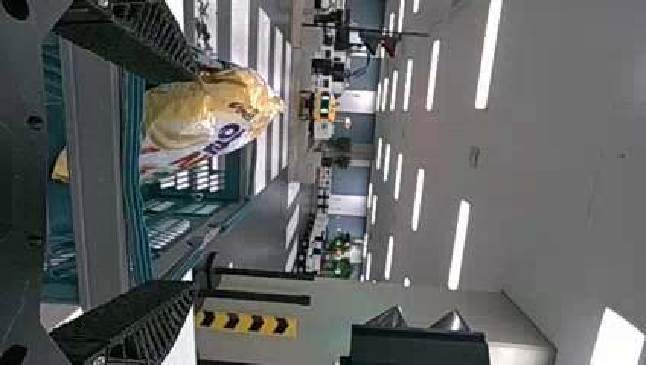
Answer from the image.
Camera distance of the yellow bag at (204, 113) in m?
Approx. 0.33 metres

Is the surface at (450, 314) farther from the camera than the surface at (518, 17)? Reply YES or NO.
NO

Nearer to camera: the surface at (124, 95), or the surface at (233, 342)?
The surface at (124, 95)

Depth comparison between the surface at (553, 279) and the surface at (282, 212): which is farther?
The surface at (282, 212)

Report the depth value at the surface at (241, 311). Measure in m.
Approx. 2.60 metres

